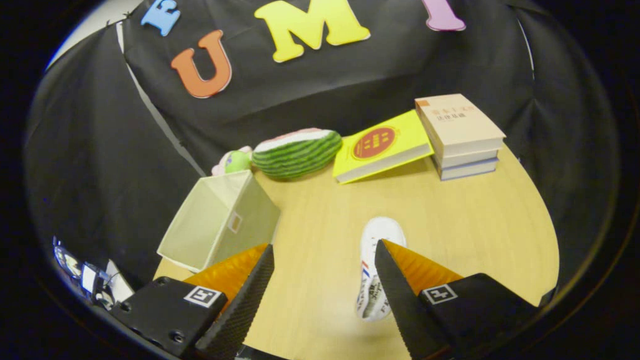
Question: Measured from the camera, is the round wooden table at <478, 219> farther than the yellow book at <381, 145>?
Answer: nope

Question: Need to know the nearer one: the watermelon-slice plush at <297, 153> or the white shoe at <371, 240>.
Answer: the white shoe

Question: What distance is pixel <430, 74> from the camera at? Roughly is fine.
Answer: roughly 0.54 m

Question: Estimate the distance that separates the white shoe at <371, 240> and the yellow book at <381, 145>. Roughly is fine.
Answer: roughly 0.27 m

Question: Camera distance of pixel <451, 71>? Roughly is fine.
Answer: roughly 0.51 m

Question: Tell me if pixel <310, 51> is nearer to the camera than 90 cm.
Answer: yep

